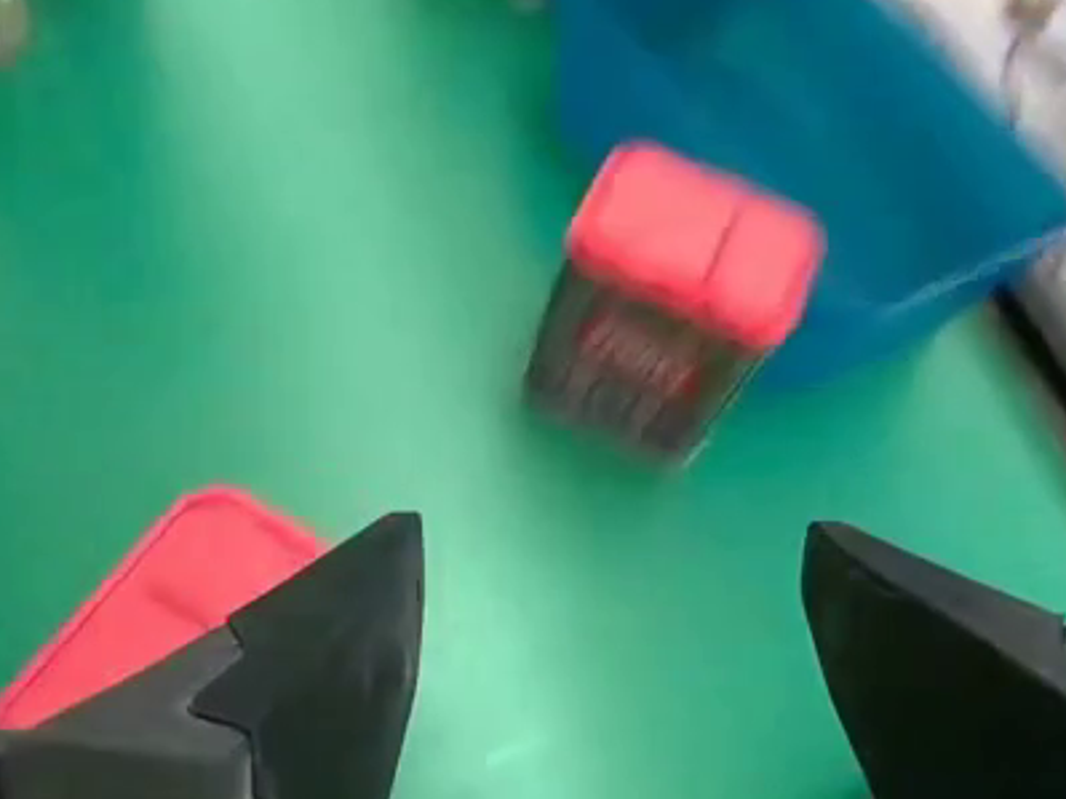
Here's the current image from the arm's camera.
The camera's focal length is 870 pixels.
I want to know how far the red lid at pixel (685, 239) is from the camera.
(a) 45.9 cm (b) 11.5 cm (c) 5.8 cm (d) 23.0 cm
(d)

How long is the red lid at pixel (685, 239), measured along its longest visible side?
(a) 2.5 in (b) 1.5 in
(a)

